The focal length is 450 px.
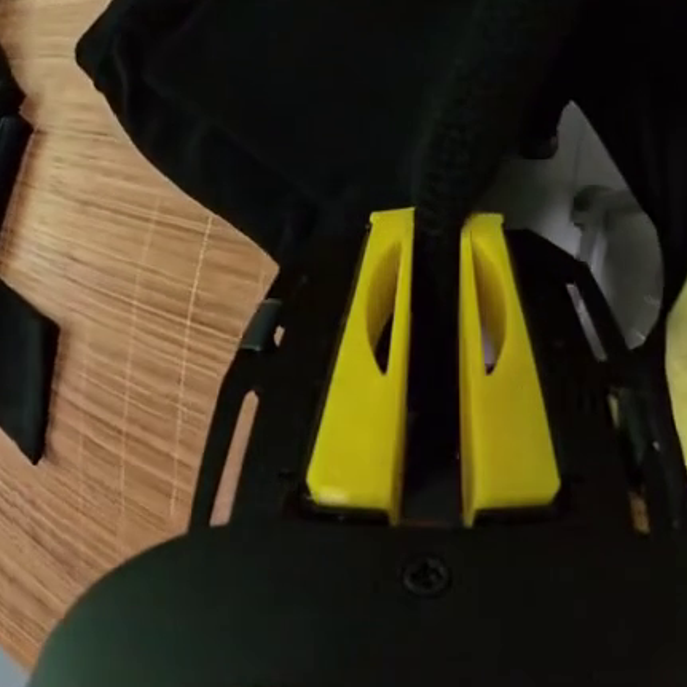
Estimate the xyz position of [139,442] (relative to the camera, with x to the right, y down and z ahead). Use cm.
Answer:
(-27.1, 14.0, 58.1)

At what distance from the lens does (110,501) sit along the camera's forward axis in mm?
614

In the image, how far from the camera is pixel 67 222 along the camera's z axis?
58.1cm

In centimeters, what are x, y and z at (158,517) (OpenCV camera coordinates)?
(-25.4, 24.4, 58.9)

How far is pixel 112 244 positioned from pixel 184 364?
0.188 metres

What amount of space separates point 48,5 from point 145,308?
623 millimetres

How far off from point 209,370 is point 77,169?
1.166ft

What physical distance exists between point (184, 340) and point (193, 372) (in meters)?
0.039

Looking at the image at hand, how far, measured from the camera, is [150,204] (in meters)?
0.532

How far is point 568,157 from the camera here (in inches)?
38.20

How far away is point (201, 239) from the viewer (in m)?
0.514

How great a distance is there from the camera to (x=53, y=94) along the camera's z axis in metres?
0.581

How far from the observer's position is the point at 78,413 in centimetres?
61.2

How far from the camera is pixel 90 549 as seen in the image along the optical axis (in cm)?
64.7

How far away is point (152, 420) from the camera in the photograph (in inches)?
22.41

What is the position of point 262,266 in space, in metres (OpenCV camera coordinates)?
(-0.091, -0.081, 0.495)
